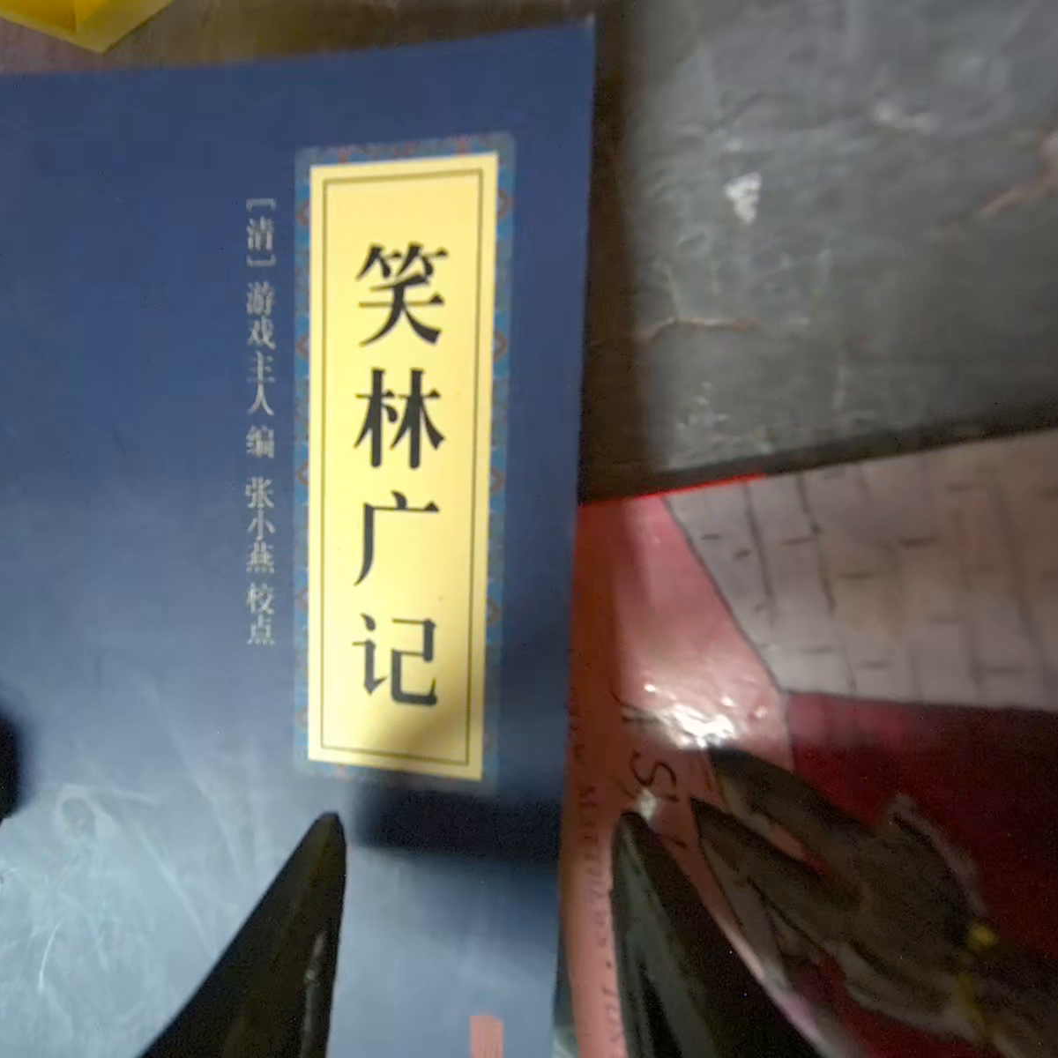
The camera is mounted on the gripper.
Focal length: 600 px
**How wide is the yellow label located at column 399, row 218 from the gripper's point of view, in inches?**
1.1in

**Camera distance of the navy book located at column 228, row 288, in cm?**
9.6cm

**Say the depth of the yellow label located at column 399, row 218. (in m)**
0.089m

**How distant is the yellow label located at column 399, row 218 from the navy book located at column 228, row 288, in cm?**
3.0cm

